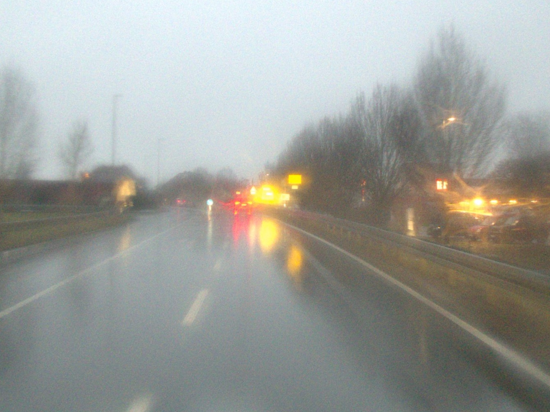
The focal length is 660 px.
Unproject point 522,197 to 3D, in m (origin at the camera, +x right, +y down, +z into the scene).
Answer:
(12.85, -0.41, 34.76)

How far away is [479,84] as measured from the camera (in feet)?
72.0

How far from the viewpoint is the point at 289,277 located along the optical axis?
48.4 meters

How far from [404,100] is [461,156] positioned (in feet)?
8.93

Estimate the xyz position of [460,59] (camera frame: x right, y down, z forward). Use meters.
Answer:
(6.33, -4.77, 22.78)

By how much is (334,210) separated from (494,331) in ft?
123

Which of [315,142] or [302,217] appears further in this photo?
[302,217]

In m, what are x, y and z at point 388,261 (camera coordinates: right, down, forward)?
(2.69, 1.26, 15.87)

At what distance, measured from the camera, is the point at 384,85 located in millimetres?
33612

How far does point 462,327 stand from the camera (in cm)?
849

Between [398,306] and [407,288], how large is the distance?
2.27m

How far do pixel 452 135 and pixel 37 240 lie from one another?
16099 mm

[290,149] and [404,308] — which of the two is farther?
[290,149]

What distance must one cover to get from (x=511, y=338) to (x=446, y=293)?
10.8 feet

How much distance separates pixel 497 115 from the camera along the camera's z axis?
869 inches

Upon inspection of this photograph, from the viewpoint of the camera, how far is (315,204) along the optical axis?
159ft

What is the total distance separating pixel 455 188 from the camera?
73.5ft

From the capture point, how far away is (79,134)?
149 feet

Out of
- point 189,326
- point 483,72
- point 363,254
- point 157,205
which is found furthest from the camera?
point 157,205

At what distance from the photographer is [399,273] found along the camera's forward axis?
44.6 feet

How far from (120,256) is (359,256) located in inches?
2243

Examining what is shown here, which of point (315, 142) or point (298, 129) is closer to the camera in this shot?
point (315, 142)

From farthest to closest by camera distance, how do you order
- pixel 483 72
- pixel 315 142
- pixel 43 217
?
pixel 43 217 > pixel 315 142 > pixel 483 72
